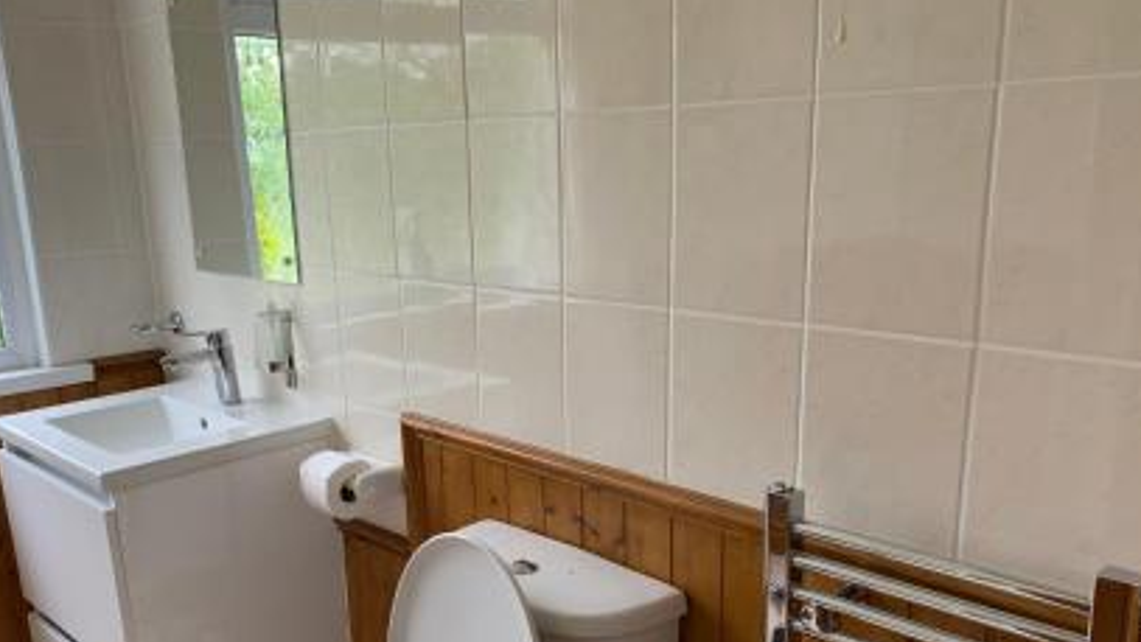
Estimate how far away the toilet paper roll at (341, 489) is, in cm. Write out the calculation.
Endpoints: (298, 468), (372, 468)
Actual size ≈ 13.3 cm
Size in pixels = 372 − 298 = 74 px
Focal length ≈ 1060 px
Distance = focal length × actual size / size in pixels = 1060 × 13.3 / 74 = 190.5 cm
